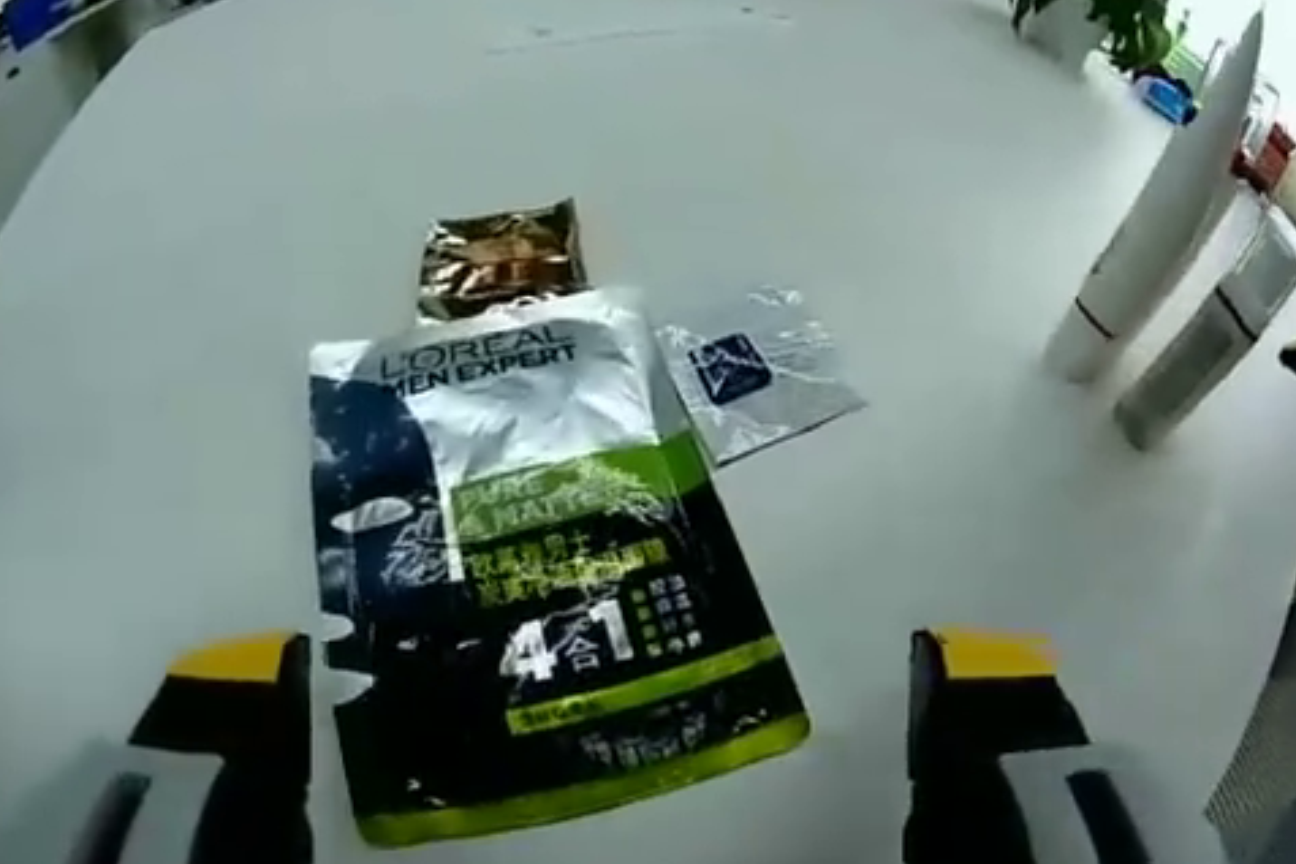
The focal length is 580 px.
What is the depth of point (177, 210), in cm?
24.9
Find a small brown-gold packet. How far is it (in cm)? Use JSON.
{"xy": [501, 256], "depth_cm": 22.0}
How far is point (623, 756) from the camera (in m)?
0.120
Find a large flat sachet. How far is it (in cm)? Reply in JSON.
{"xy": [536, 574], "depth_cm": 14.8}
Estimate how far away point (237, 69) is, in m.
0.374
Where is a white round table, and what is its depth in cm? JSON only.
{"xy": [210, 248], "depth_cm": 22.8}
